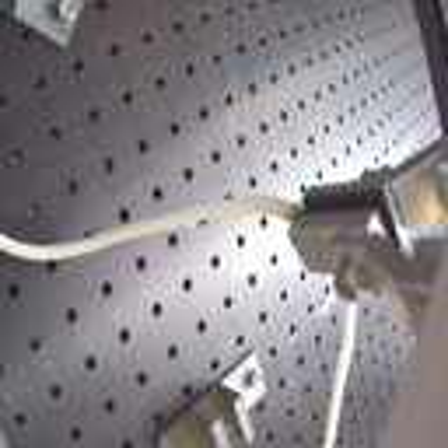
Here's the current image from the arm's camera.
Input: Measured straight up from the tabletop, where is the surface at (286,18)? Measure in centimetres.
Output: It's 0.0 centimetres up.
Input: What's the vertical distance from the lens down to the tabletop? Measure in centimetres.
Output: It's 21.4 centimetres up.
